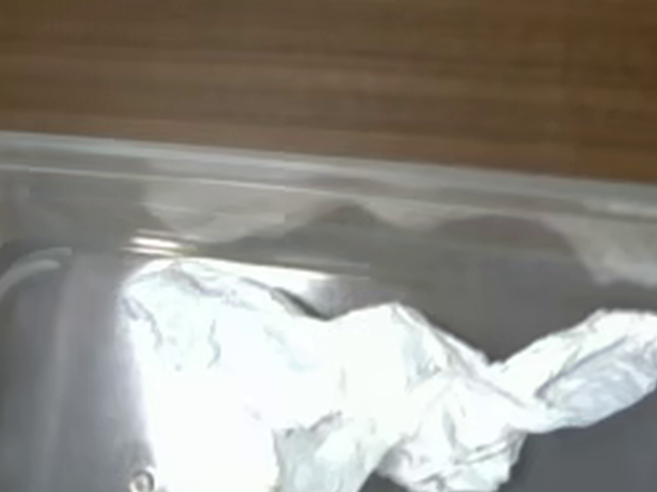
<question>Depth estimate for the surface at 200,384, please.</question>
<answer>~30.0 centimeters</answer>
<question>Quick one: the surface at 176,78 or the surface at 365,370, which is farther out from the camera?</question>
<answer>The surface at 176,78</answer>
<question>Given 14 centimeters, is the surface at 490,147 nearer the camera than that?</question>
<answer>No</answer>
